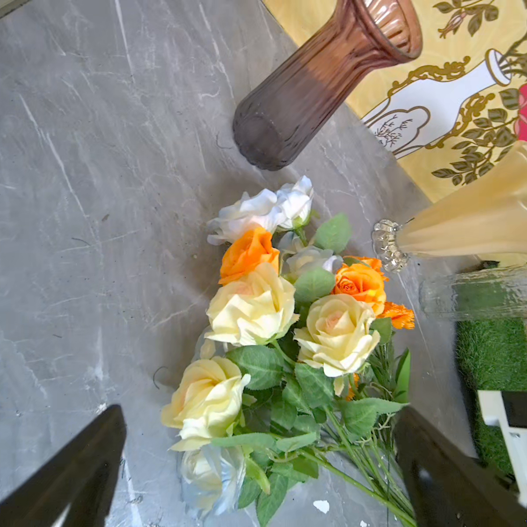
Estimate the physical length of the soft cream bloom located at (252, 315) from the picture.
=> about 0.087 m
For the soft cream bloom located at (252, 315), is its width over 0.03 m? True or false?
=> true
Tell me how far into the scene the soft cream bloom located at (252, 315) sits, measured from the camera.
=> about 0.254 m
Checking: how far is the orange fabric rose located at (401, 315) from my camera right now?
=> about 0.361 m
